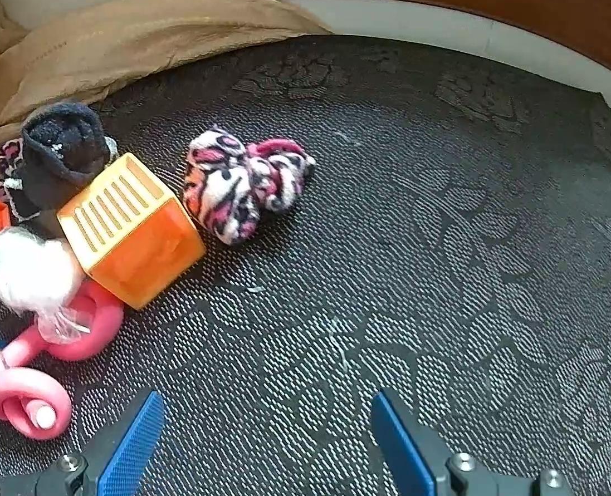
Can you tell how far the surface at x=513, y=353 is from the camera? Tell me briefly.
About 14.9 cm from the camera.

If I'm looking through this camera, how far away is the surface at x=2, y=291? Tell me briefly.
Maybe 13.0 cm.

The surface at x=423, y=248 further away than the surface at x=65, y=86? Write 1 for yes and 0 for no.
0

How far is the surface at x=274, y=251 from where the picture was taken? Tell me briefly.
About 18.5 cm from the camera.

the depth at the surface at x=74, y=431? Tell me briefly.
It's roughly 13.6 cm from the lens.

